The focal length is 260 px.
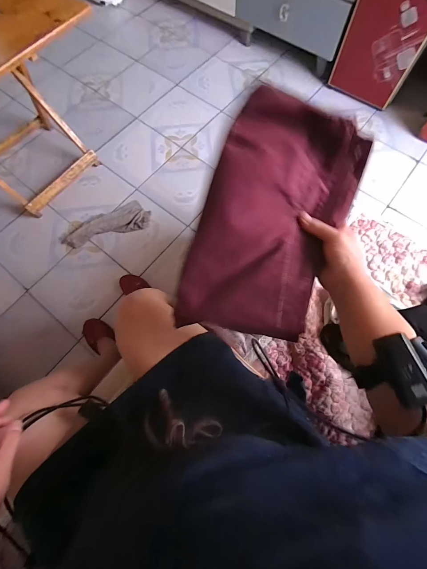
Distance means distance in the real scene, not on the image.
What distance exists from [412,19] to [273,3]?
61.3cm

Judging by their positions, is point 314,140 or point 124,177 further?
point 124,177

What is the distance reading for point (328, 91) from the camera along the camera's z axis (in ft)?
3.943

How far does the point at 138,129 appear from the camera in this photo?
118.4cm

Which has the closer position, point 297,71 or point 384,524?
point 384,524

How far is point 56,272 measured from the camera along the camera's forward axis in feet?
3.323

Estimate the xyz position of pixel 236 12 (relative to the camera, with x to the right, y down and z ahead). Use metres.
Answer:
(0.115, -1.324, 1.216)

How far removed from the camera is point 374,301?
0.310 metres

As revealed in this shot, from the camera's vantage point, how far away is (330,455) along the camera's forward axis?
19.6 centimetres

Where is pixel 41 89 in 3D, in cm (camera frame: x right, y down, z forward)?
(-77.4, -87.8, 115.1)

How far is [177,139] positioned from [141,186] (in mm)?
292

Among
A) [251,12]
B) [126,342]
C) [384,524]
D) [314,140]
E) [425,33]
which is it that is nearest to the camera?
[384,524]

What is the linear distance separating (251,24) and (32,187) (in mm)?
1325

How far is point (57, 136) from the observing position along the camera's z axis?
1.177 metres

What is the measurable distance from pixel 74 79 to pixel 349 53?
1256 mm

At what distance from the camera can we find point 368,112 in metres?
1.171

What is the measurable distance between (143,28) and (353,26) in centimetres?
108.9

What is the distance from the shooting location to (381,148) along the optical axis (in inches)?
42.04

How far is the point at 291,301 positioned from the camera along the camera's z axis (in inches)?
13.63

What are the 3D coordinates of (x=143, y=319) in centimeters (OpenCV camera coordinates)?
(-13.4, 6.7, 49.8)

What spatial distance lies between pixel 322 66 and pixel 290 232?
130.8 cm

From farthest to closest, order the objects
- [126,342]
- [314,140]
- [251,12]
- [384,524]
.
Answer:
[251,12] > [126,342] > [314,140] > [384,524]

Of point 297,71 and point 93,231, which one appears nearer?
point 93,231
